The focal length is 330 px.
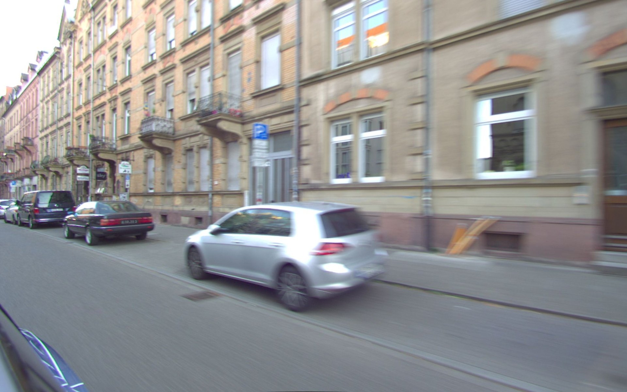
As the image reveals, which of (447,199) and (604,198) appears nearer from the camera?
(604,198)

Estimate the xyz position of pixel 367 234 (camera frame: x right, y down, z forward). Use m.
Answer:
(0.86, 0.56, 4.79)

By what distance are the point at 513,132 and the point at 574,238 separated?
245 inches

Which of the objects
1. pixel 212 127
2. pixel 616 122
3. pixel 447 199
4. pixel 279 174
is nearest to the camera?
pixel 616 122

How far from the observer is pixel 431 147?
811 centimetres

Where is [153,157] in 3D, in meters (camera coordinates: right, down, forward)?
(-8.62, -2.04, 18.12)

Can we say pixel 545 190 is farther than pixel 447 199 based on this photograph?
No

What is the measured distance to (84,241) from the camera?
11.8 meters

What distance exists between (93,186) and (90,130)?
4390 mm

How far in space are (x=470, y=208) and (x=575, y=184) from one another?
1.94 m

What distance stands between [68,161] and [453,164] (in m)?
28.6

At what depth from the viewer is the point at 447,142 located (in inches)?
309

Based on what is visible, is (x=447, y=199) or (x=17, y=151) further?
(x=17, y=151)

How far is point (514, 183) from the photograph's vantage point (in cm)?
688

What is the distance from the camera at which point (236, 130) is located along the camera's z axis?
12.8 metres

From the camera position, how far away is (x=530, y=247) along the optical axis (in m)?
6.70

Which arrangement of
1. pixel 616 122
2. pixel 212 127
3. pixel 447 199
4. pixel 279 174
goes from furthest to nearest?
pixel 212 127, pixel 279 174, pixel 447 199, pixel 616 122

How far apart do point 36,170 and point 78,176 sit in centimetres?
948

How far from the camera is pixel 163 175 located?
692 inches

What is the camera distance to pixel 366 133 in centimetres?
939

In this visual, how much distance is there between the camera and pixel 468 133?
752 cm

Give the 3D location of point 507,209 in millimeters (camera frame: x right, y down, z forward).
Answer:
(4272, 305, 7010)

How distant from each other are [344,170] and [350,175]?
0.36 m
